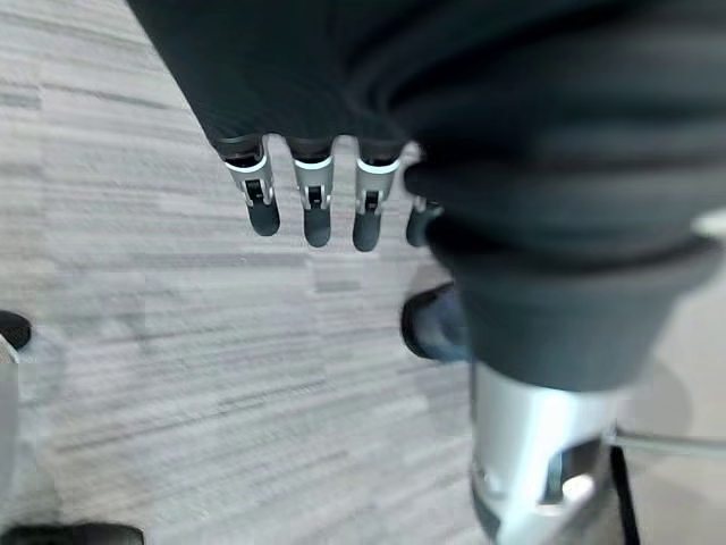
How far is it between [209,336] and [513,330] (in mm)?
573

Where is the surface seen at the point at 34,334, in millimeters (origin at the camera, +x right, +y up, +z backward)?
(-430, -53, -453)

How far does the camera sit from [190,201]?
57.0 centimetres

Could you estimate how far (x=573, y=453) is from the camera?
9.2 centimetres

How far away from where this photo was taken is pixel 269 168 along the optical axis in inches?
6.22

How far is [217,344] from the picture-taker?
565 mm

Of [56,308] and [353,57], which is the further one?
[56,308]

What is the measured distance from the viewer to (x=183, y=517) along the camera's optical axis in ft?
1.676

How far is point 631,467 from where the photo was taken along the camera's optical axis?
110.9 cm

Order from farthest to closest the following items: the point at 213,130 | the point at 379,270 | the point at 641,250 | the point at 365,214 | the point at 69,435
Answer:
the point at 379,270 > the point at 69,435 > the point at 365,214 > the point at 213,130 > the point at 641,250

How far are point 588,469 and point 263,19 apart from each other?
131 mm

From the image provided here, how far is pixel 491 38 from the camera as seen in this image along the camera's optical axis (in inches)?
1.85

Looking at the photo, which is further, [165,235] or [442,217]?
[165,235]

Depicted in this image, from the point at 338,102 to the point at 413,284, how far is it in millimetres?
733

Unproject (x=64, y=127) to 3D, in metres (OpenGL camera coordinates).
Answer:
(-0.428, 0.231, -0.493)

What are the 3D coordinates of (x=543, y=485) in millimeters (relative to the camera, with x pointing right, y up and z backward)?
(48, -53, -98)

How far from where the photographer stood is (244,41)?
66 millimetres

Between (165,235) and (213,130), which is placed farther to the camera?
(165,235)

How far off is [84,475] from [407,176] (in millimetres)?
599

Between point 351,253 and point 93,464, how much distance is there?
0.514 m

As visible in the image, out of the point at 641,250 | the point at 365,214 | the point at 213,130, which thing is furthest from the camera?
the point at 365,214

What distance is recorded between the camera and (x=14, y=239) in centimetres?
45.2

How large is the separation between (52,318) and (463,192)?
0.594 metres
